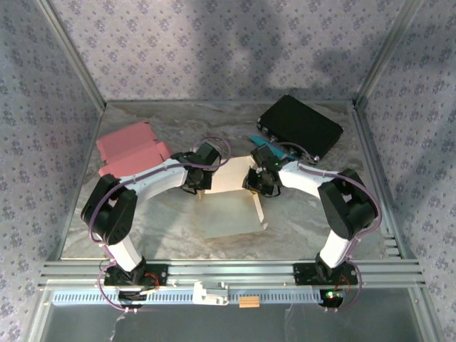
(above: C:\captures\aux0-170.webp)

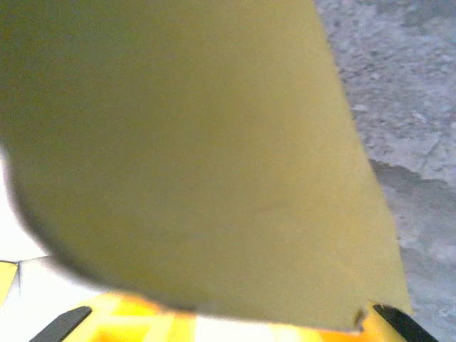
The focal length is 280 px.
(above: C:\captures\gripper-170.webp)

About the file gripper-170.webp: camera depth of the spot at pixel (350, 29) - 7.6 cm.
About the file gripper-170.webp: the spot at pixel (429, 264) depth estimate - 8.5 cm.
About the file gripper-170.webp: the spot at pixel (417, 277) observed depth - 8.8 cm.
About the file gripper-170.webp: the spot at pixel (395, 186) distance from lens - 8.3 cm.
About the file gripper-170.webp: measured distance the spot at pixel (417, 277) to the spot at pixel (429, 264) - 0.6 cm.
